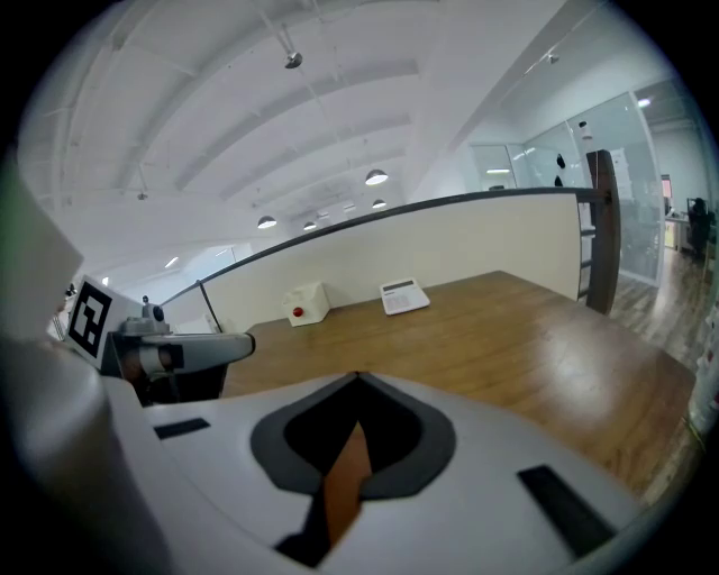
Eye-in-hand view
Q: Taking 200cm as the threshold, is the spot at (385,198) beyond it from the camera? Yes or no?
A: Yes
Q: Could you tell me how far apart the spot at (223,262) and the spot at (398,368) really are in centimeters?
A: Roughly 556cm.
Q: What's the range from the camera to the spot at (267,215) in centimeters?
A: Maybe 431cm.
Q: How far into the scene is the spot at (223,262), counting from the camera in centimeters?
A: The spot at (223,262) sits about 404cm away.
Q: What's the z-distance of the spot at (205,302) from the camera in centimeters?
A: That's 68cm.
Q: What's the distance from my viewpoint to the spot at (260,175) in centimeters?
A: 335cm from the camera.
Q: Which of the spot at (398,368) or the spot at (351,272) is the shorter distance from the camera?
A: I'd say the spot at (398,368).
